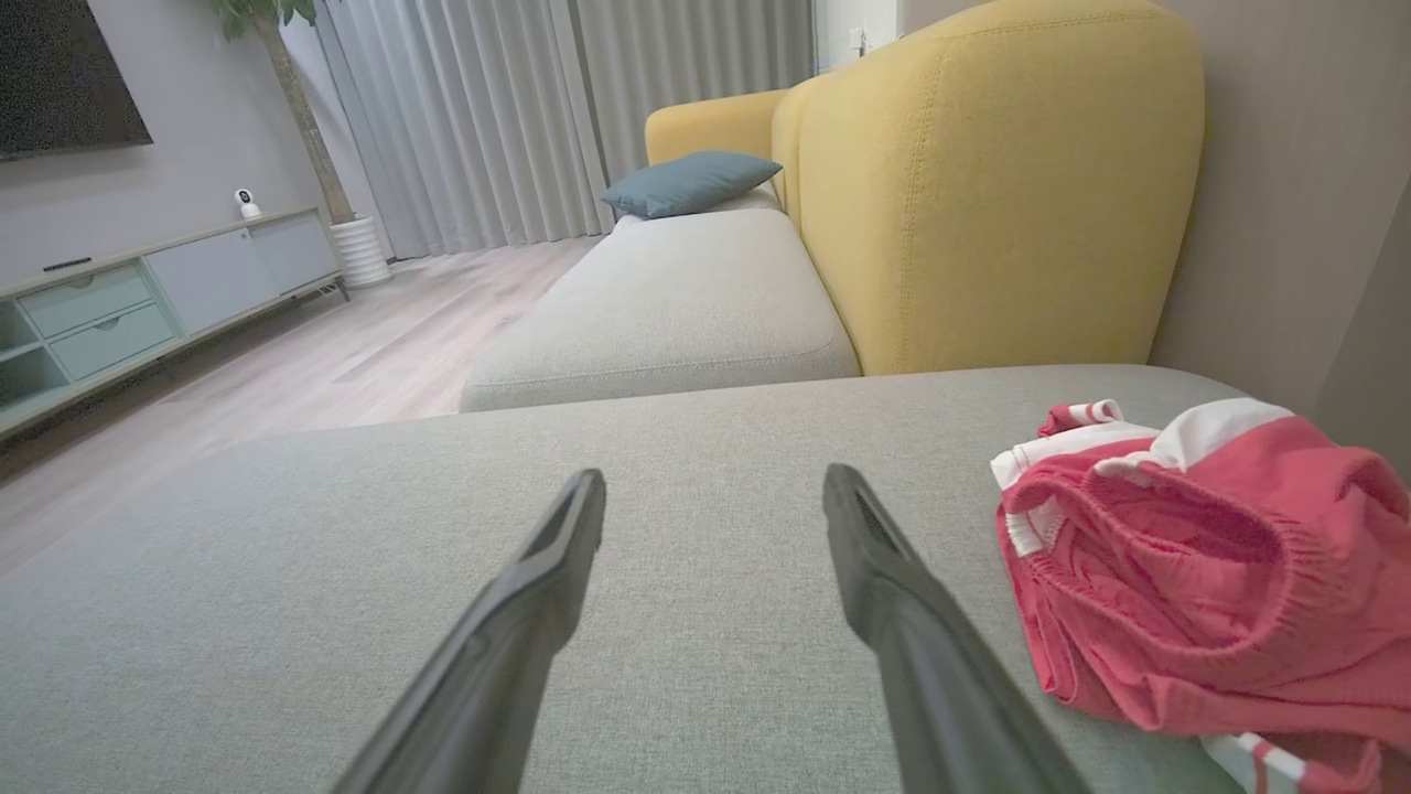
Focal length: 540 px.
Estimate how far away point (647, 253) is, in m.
1.173
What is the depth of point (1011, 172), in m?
0.516
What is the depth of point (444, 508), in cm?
40.0
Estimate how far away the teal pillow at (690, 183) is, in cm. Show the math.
Actual size ≈ 52.4 cm
Edge pixels: (615, 208), (766, 159)
Apparent size = √((766 - 615)² + (208 - 159)²) = 159 px
Depth = focal length × actual size / apparent size = 540 × 52.4 / 159 = 178.0 cm
